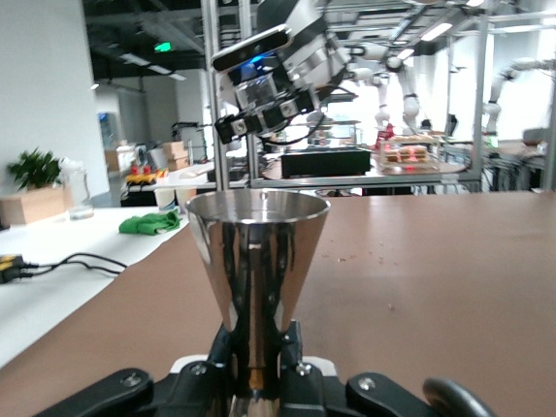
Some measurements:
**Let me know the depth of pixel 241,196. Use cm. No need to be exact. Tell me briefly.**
The estimated depth of pixel 241,196 from the camera is 15cm.

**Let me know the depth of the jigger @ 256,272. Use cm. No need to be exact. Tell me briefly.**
The estimated depth of the jigger @ 256,272 from the camera is 12cm.

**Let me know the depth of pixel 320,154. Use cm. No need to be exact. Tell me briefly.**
The estimated depth of pixel 320,154 from the camera is 202cm.

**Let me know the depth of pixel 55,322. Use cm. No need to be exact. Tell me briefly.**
The estimated depth of pixel 55,322 from the camera is 56cm.

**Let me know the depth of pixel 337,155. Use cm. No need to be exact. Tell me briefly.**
The estimated depth of pixel 337,155 from the camera is 202cm.

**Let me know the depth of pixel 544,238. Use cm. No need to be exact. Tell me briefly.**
The estimated depth of pixel 544,238 from the camera is 80cm.

